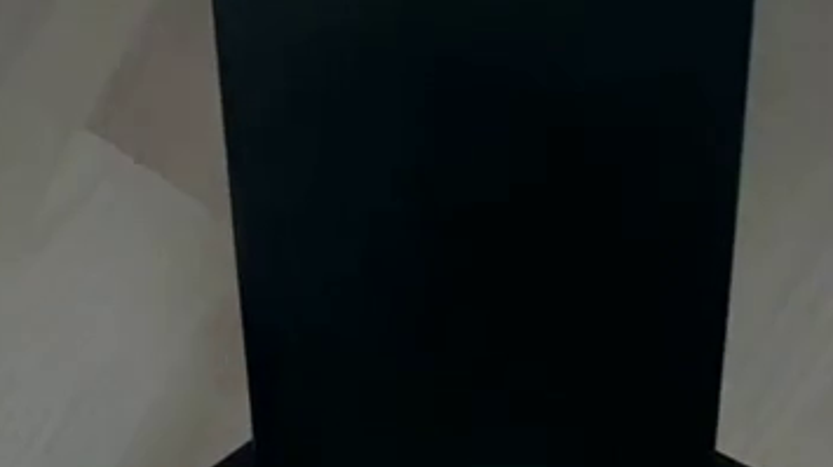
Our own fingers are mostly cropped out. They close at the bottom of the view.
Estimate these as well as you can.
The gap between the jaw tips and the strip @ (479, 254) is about 4.4 cm.
